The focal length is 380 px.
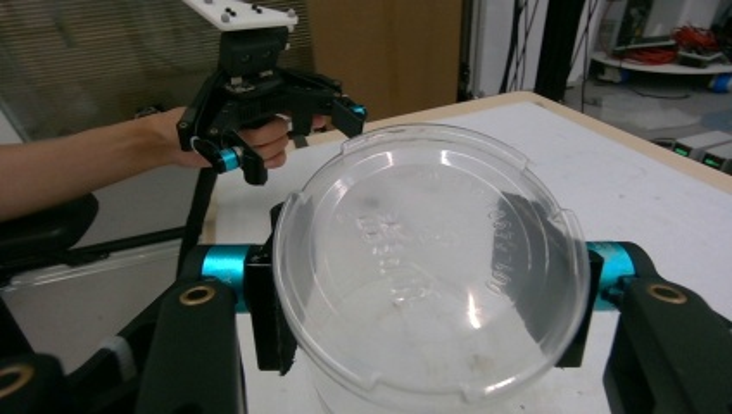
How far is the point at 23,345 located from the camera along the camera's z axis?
1.406ft

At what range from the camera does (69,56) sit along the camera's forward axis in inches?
63.13

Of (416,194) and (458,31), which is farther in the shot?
(458,31)

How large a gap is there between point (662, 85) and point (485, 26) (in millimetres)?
1415

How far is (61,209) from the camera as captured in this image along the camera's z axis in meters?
0.367

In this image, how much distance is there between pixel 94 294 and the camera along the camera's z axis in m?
1.153

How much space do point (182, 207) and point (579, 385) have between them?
1475 millimetres

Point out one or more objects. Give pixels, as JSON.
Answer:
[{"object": "clear plastic cup", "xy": [432, 266]}]

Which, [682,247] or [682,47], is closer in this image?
[682,247]

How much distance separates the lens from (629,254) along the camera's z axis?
85mm

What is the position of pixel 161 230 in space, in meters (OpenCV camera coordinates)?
(-0.729, 0.085, 1.332)

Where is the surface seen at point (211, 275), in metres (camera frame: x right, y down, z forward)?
(-0.035, 0.016, 0.085)

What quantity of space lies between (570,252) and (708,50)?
3202 millimetres

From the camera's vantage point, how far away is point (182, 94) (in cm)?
181.9

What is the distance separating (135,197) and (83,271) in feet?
1.311

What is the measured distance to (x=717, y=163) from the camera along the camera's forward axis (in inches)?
54.60

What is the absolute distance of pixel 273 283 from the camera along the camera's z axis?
0.085 metres

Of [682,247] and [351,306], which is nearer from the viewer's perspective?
[351,306]
